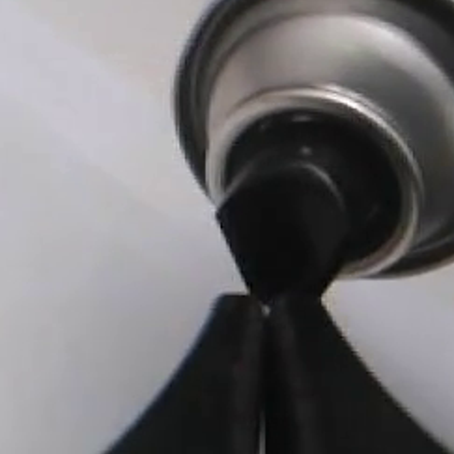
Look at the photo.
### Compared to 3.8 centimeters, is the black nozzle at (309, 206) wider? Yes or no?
no

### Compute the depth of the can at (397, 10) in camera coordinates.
Depth: 13.8 centimeters.

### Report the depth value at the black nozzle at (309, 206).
I'd estimate 12.7 centimeters.

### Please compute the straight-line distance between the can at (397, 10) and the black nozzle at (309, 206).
They're about 3.4 centimeters apart.

